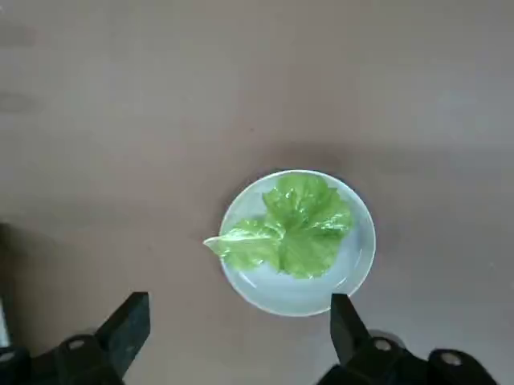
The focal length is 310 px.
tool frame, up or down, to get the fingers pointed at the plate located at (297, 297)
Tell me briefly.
It's down.
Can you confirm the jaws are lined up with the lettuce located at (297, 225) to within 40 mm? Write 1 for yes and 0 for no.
0
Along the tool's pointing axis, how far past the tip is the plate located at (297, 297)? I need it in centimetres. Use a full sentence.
The along-axis distance from the fingertips to the plate located at (297, 297) works out to 22.8 cm.
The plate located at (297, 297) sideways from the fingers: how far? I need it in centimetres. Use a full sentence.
Relative to the jaws, the side-to-side position of the plate located at (297, 297) is 5.4 cm to the right.
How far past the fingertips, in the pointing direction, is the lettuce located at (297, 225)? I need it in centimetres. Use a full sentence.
Projected onto the approach axis, the distance from the fingertips to the lettuce located at (297, 225) comes to 21.4 cm.
